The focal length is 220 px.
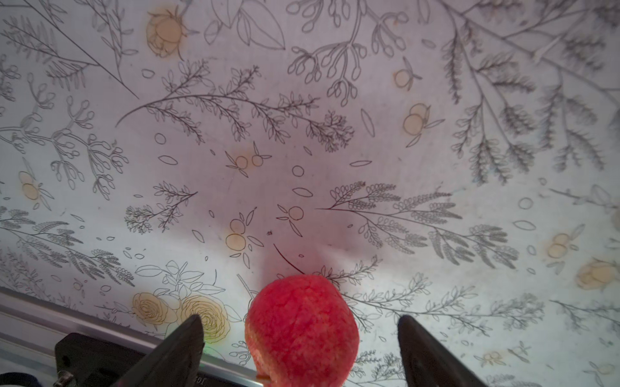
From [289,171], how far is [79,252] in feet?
0.49

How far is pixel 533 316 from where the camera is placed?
0.12 metres

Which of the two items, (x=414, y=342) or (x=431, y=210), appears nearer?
(x=414, y=342)

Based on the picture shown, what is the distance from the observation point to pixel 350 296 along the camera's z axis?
12.9 centimetres

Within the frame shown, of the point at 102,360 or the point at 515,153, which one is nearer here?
the point at 515,153

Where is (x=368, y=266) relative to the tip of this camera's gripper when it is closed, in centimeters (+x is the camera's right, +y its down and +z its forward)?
(3.8, -1.6, 2.8)

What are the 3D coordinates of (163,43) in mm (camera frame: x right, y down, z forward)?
(-64, -68, 100)

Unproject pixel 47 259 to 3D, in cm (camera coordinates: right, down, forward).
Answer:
(-17.3, 3.7, 14.7)

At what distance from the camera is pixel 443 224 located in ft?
0.36

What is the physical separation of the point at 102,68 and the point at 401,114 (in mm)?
145

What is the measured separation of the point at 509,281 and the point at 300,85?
14.5 centimetres

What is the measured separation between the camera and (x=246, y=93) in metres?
0.10

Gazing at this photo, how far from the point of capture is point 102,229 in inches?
5.30

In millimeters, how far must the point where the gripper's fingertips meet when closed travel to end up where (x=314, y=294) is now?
13

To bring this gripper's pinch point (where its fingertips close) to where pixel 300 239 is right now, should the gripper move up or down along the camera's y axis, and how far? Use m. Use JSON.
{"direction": "up", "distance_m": 0.030}

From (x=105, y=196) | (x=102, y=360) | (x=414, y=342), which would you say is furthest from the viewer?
(x=102, y=360)

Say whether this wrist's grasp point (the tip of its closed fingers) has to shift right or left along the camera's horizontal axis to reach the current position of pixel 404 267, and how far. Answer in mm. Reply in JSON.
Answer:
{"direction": "right", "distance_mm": 57}

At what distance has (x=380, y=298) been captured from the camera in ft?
0.42

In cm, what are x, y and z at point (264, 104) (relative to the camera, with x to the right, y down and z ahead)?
(-1.8, -4.3, 10.4)

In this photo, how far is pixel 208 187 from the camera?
119mm

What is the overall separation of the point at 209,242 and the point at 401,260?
11.1cm

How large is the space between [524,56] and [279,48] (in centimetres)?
10.1

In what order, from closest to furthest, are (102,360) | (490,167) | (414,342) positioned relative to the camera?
(414,342) → (490,167) → (102,360)

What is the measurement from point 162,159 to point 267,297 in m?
0.09

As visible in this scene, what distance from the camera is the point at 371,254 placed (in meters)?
0.12

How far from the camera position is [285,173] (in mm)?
112
